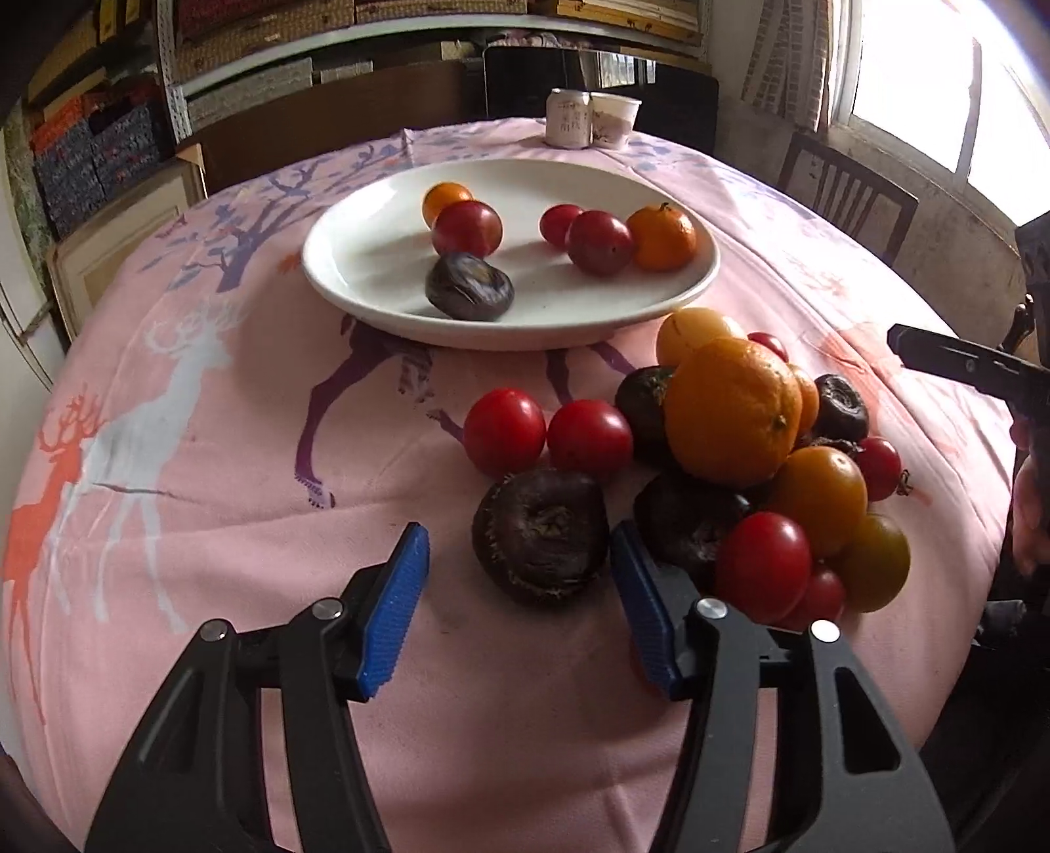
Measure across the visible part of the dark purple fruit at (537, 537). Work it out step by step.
Physical size ≈ 4.1 cm
Opposite edges: (472, 537), (608, 537)
Size in the image = 608 − 472 = 136 px
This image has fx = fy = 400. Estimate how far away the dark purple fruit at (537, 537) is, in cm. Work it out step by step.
Distance from the camera = focal length × physical size ÷ size in the image = 400 × 4.1 ÷ 136 = 12.1 cm
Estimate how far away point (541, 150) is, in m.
0.447
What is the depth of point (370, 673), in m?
0.061
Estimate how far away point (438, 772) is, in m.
0.082
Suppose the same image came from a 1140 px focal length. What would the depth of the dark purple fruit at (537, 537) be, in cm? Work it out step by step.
Distance from the camera = focal length × physical size ÷ size in the image = 1140 × 4.1 ÷ 136 = 34.4 cm
